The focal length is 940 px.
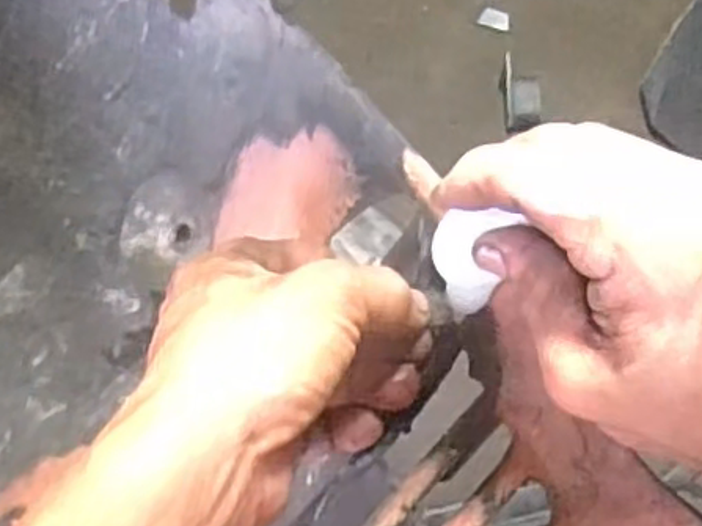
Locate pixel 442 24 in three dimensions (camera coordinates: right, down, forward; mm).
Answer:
(55, -145, 558)

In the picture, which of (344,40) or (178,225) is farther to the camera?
(344,40)

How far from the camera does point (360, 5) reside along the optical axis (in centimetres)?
56.2

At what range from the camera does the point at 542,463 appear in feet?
0.986

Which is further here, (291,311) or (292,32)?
(292,32)

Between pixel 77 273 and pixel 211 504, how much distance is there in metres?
0.270

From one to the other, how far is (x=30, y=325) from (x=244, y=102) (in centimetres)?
16.7

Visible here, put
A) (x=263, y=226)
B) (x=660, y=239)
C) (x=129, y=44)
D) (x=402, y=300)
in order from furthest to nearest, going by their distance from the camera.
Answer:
(x=129, y=44) → (x=263, y=226) → (x=402, y=300) → (x=660, y=239)

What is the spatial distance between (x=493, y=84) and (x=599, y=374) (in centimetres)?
32.6

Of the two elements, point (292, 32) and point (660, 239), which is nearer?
point (660, 239)

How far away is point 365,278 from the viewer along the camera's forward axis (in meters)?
0.309

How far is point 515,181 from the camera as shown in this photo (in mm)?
255

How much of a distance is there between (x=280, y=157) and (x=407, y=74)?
0.163 metres

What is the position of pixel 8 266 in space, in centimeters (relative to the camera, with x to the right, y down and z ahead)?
(-17.9, 0.0, 52.0)

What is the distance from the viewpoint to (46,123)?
53.4cm

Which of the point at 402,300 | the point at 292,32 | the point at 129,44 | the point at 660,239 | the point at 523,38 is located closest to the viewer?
the point at 660,239

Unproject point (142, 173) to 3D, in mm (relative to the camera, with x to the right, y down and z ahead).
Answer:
(-107, -47, 498)

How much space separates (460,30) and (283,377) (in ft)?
1.115

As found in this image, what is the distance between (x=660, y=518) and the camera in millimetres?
268

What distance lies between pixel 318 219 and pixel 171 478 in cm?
17.0

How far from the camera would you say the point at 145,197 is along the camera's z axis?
499 millimetres

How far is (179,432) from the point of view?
0.255 meters

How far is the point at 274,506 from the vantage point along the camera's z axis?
0.936 feet
